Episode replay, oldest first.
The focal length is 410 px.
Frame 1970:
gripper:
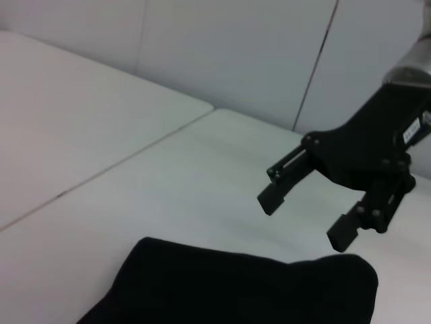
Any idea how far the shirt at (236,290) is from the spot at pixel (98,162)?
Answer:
272 millimetres
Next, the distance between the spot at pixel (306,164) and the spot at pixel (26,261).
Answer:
270 millimetres
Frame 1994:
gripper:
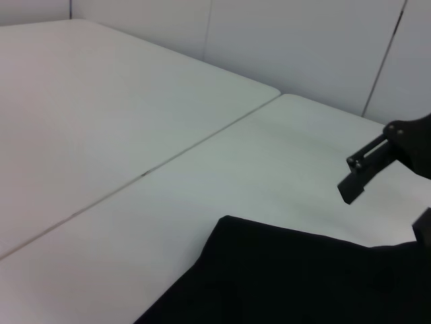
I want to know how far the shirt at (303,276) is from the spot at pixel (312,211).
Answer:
133 millimetres
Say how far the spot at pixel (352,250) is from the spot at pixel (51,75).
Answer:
562 millimetres
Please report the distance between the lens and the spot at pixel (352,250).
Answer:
421 millimetres
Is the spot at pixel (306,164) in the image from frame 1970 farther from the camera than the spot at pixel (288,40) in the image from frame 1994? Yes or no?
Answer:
No
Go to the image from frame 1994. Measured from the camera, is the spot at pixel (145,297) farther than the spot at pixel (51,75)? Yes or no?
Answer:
No
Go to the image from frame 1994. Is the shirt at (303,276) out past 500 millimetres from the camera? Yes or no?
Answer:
No
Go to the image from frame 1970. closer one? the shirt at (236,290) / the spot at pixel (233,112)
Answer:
The shirt at (236,290)
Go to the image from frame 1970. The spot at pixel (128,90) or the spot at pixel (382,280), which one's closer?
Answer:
The spot at pixel (382,280)
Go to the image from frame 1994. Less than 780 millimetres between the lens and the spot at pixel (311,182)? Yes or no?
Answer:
Yes
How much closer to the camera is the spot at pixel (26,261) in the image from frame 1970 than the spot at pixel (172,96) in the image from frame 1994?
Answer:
371 millimetres
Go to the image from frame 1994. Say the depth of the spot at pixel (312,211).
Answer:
505 millimetres
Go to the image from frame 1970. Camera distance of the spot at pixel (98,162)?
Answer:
552 millimetres
